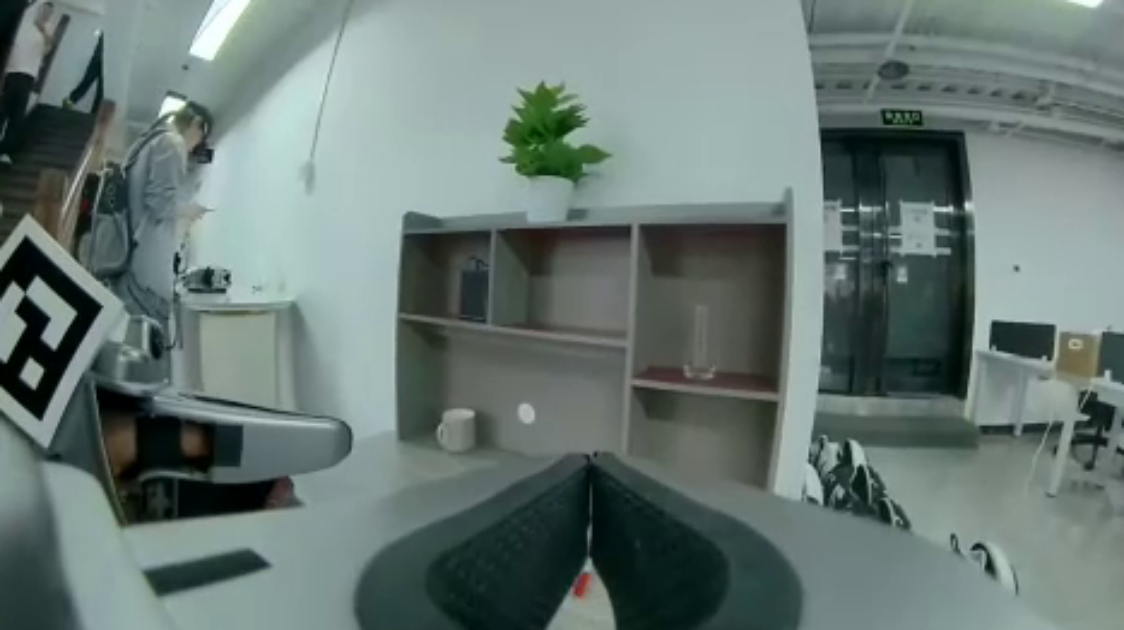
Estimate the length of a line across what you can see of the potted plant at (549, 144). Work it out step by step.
Physical size ≈ 22.4 cm
Edges: (523, 90), (572, 192)
Size in pixels = √((572 − 523)² + (192 − 90)²) = 113 px
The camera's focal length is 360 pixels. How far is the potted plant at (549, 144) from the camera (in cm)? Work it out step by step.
Depth = focal length × physical size ÷ size in pixels = 360 × 22.4 ÷ 113 = 71.4 cm
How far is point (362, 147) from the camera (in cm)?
120.6
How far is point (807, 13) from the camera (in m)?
1.743
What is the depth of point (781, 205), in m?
0.617
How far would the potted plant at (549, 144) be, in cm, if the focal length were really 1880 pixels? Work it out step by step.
Depth = focal length × physical size ÷ size in pixels = 1880 × 22.4 ÷ 113 = 372.7 cm
